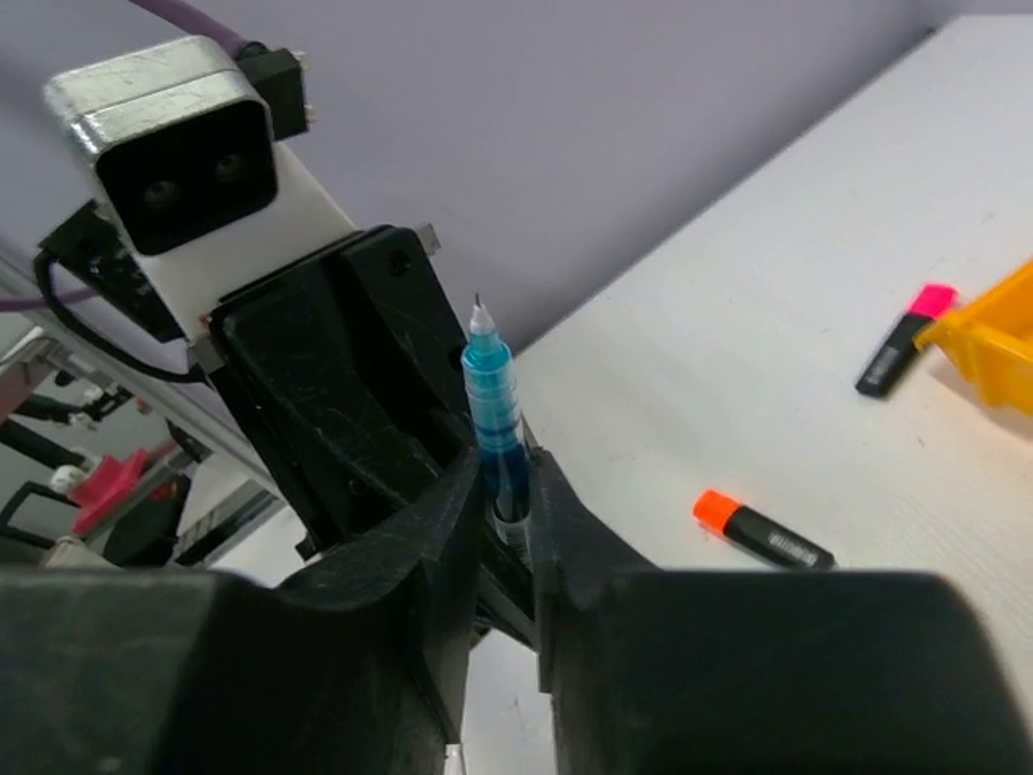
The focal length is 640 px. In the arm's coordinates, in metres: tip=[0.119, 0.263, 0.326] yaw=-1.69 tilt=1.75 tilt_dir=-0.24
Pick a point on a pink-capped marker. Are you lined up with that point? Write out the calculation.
Pink-capped marker: pixel (898, 351)
Where the gripper would land if lowered vertically: below the image
Offset right in the image ≈ 0.141 m
Offset up in the image ≈ 0.281 m
Image right, in the arm's axes = (cos(yaw), sin(yaw)) = (cos(-1.69), sin(-1.69)) = (-0.119, -0.993)
Image up, in the arm's axes = (-sin(yaw), cos(yaw)) = (0.993, -0.119)
Move = offset right * image right + offset up * image up = 0.141 * (-0.119, -0.993) + 0.281 * (0.993, -0.119) = (0.262, -0.173) m
New position = tip + move = (0.119, 0.263) + (0.262, -0.173) = (0.381, 0.090) m
Length of the move = sqrt(0.262^2 + (-0.173)^2) = 0.314 m
Lined up (within 0.02 m)? 0.314 >= 0.02, so no
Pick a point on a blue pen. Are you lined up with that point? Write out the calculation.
Blue pen: pixel (486, 356)
Where the gripper would land if lowered vertically: below the image
Offset right in the image ≈ 0.021 m
Offset up in the image ≈ -0.012 m (as if seen from straight overhead; perspective puts the point's pixel above the landing spot)
Image right, in the arm's axes = (cos(yaw), sin(yaw)) = (cos(-1.69), sin(-1.69)) = (-0.119, -0.993)
Image up, in the arm's axes = (-sin(yaw), cos(yaw)) = (0.993, -0.119)
Move = offset right * image right + offset up * image up = 0.021 * (-0.119, -0.993) + (-0.012) * (0.993, -0.119) = (-0.014, -0.019) m
New position = tip + move = (0.119, 0.263) + (-0.014, -0.019) = (0.105, 0.244) m
Length of the move = sqrt((-0.014)^2 + (-0.019)^2) = 0.024 m
Lined up (within 0.02 m)? 0.024 >= 0.02, so no
